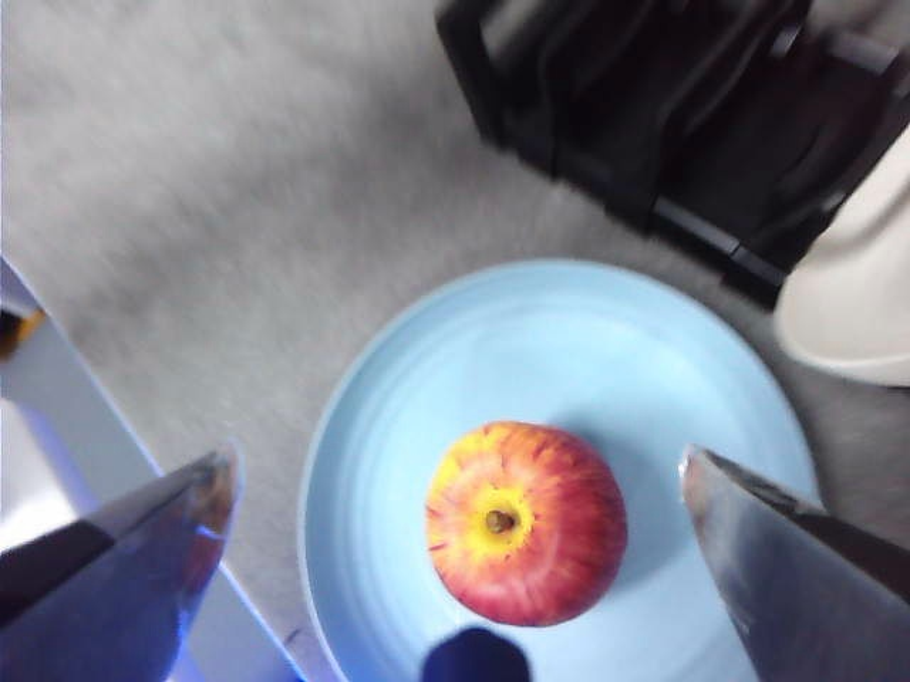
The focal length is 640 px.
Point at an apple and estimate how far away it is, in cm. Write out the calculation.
Location: (526, 522)
Edge pixels: (517, 624), (534, 424)
Apparent span = √((534 - 517)² + (624 - 424)²) = 201 px
Actual span ≈ 6.2 cm
Distance = focal length × actual span / apparent span = 640 × 6.2 / 201 = 19.7 cm
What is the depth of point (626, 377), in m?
0.272
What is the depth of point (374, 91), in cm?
37.2
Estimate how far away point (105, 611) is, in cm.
6.6
